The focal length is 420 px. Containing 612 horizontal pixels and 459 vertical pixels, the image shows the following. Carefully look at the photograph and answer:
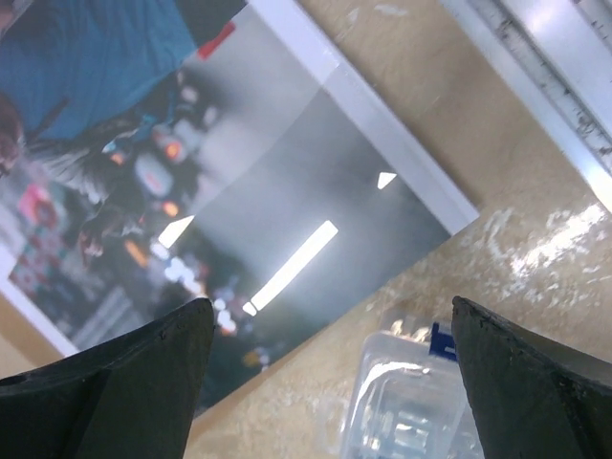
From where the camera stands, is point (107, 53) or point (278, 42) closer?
point (278, 42)

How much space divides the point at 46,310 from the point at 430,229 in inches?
11.64

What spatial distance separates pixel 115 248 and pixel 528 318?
251mm

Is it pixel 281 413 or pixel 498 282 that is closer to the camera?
pixel 498 282

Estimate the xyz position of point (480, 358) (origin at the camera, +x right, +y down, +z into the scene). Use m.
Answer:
(0.050, 0.037, 0.114)

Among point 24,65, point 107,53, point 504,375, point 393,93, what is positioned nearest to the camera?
point 504,375

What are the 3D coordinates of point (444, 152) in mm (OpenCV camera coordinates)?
(64, -36, 188)

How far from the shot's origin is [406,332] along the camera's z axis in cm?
22.7

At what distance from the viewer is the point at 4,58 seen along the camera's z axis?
0.845ft

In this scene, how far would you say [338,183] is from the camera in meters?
0.209

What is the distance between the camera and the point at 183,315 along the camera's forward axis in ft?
0.405

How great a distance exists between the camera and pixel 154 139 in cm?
23.9

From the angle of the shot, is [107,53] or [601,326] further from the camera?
[107,53]

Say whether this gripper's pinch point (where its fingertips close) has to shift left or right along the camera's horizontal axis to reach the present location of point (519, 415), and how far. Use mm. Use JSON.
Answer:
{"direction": "right", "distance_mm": 39}

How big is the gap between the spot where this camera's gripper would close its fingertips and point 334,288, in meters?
0.085

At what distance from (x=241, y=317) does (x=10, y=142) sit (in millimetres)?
186

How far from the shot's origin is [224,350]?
0.277 metres

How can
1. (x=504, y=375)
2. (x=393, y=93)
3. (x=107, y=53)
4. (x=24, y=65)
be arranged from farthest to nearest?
(x=24, y=65) > (x=107, y=53) > (x=393, y=93) > (x=504, y=375)

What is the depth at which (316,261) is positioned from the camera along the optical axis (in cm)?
23.0

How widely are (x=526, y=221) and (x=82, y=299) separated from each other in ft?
0.966

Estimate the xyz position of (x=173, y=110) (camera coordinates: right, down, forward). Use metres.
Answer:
(-0.070, -0.064, 0.228)

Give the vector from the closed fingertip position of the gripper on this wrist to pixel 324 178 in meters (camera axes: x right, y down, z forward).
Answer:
(0.001, -0.054, 0.064)

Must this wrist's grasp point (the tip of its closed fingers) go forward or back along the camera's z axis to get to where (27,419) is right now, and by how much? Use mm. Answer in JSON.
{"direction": "back", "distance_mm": 87}

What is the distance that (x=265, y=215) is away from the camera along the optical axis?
0.231m

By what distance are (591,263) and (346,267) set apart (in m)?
0.118

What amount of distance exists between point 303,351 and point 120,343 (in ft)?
0.563

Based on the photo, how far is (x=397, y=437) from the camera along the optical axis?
25.3cm
